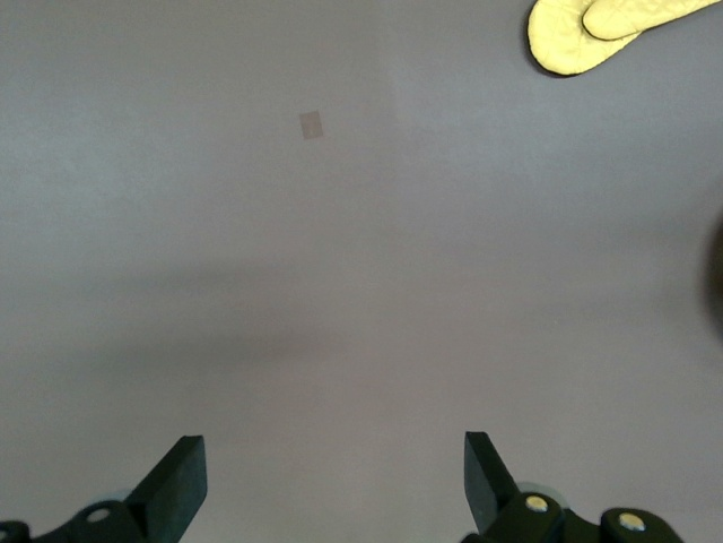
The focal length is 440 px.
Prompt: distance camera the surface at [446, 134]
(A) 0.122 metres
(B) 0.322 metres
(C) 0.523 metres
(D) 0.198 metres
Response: (C)

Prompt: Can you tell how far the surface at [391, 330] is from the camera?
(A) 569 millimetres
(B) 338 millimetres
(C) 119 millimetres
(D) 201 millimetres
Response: (A)

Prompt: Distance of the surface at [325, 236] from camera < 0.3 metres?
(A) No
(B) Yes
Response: (A)

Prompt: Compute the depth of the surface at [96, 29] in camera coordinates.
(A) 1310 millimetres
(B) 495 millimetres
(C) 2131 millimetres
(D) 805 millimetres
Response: (B)

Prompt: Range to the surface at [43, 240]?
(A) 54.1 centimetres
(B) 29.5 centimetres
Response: (A)

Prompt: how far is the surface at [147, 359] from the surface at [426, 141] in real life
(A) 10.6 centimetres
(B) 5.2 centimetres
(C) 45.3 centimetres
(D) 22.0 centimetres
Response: (C)

